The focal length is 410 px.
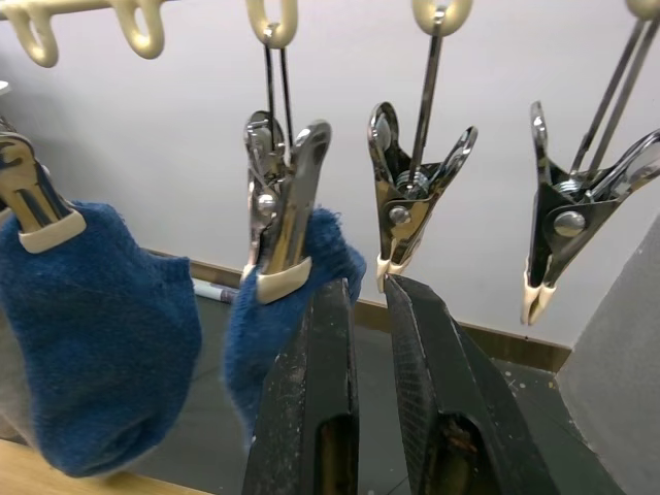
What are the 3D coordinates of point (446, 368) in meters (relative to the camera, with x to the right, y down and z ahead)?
(0.019, 0.021, 0.067)

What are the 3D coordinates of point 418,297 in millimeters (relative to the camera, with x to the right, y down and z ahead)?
(19, 11, 86)

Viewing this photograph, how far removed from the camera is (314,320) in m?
0.08

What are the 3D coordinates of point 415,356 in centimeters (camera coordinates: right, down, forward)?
(1.5, 2.0, 7.3)

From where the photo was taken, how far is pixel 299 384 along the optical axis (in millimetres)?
66

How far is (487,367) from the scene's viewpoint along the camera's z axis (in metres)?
0.07

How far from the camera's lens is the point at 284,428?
60 millimetres

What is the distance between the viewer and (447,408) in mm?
61

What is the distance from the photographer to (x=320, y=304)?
84mm

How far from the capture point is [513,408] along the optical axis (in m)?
0.06

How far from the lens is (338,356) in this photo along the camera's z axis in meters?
0.07

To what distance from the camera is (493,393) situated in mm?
65
